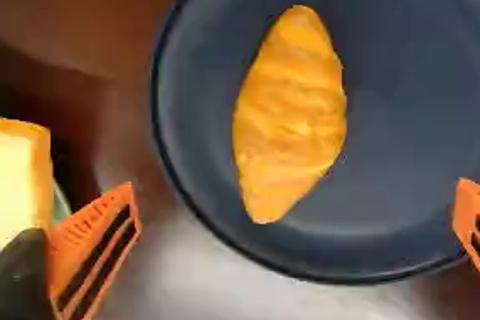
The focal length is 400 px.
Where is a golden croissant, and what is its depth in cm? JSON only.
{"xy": [288, 128], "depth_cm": 22.4}
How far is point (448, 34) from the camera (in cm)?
23.8
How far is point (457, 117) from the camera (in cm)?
25.6
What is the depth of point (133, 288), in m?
0.352
